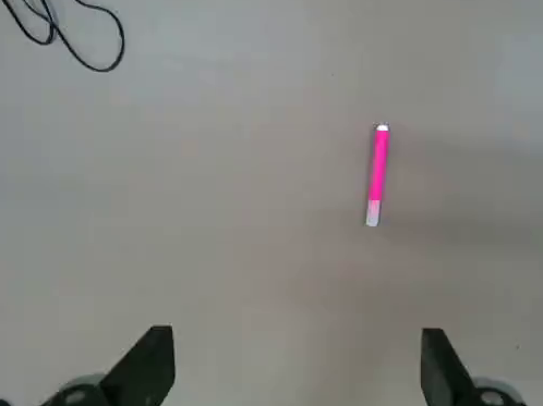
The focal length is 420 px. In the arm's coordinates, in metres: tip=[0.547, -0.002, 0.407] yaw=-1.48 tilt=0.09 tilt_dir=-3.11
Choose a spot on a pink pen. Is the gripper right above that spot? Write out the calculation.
Pink pen: pixel (377, 175)
Going straight down, the gripper lands at: (322, 169)
Gap right in the image ≈ 0.071 m
Gap up in the image ≈ -0.006 m
Image right, in the arm's axes = (cos(yaw), sin(yaw)) = (cos(-1.48), sin(-1.48)) = (0.091, -0.996)
Image up, in the arm's axes = (-sin(yaw), cos(yaw)) = (0.996, 0.091)
Move = gap right * image right + gap up * image up = 0.071 * (0.091, -0.996) + (-0.006) * (0.996, 0.091) = (0.000, -0.071) m
New position = tip + move = (0.547, -0.002) + (0.000, -0.071) = (0.547, -0.073) m
Distance to move = sqrt(0.000^2 + (-0.071)^2) = 0.071 m
Lined up (within 0.02 m)? 0.071 >= 0.02, so no
